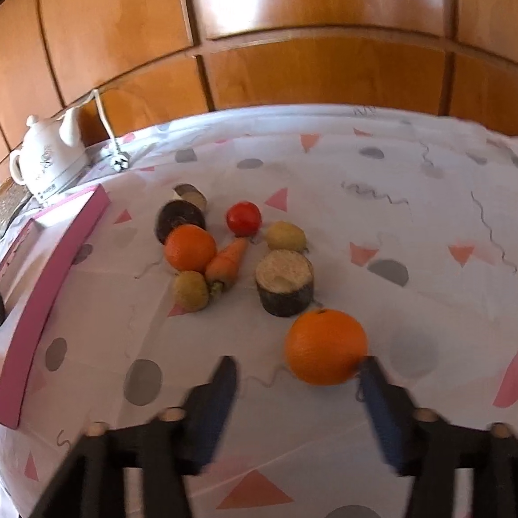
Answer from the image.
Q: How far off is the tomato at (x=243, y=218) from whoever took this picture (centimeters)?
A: The camera is 20.8 centimeters from the tomato at (x=243, y=218).
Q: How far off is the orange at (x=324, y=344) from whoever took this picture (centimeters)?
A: The camera is 11.4 centimeters from the orange at (x=324, y=344).
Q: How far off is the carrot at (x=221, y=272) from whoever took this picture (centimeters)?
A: The camera is 17.4 centimeters from the carrot at (x=221, y=272).
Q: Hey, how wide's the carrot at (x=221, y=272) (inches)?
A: Approximately 0.8 inches.
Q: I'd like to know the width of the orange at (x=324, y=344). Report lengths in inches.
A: About 1.5 inches.
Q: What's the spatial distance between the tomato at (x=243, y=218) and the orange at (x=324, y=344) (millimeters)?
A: It's about 135 millimeters.
